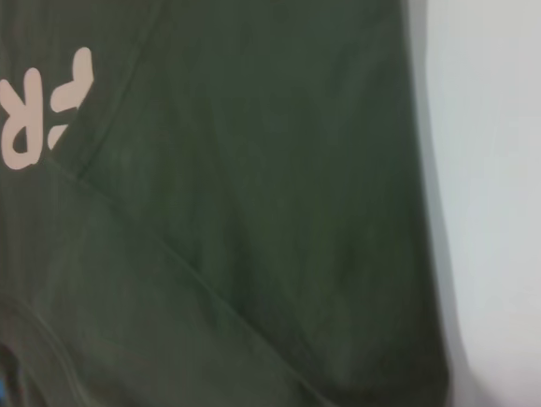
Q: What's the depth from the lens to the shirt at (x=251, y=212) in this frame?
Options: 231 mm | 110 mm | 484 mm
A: 231 mm
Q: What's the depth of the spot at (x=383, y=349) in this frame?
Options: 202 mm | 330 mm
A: 202 mm
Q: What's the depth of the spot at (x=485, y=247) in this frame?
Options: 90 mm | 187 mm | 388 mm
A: 187 mm
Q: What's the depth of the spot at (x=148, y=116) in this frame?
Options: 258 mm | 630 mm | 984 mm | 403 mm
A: 258 mm
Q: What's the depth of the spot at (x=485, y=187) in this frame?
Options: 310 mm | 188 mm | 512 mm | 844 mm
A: 188 mm
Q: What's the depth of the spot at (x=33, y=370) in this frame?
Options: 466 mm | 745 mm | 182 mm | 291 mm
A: 291 mm
